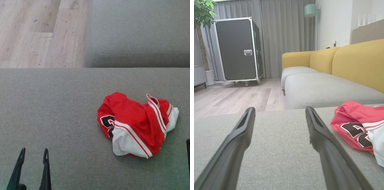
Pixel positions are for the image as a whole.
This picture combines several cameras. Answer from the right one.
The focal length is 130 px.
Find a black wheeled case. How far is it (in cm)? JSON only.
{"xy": [237, 50], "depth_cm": 254.3}
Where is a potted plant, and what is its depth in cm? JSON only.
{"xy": [195, 10], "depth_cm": 253.7}
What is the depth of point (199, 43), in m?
2.932
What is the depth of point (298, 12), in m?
3.405
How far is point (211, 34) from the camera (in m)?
3.431
